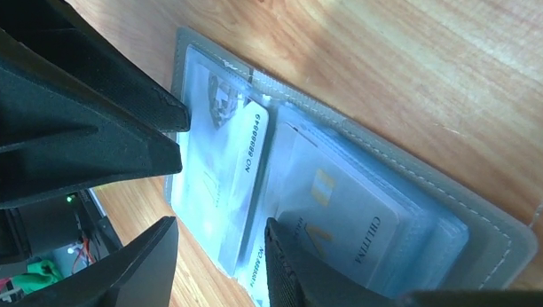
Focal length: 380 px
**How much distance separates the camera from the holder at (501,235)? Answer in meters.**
0.096 meters.

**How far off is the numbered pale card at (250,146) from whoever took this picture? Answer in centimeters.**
15.1 centimeters.

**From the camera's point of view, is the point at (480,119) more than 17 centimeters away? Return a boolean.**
False

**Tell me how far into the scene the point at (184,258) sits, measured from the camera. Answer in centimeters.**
24.2 centimeters.

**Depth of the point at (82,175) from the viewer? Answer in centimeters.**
14.7 centimeters.

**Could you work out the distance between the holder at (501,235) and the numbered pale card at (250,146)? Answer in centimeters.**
8.7 centimeters.

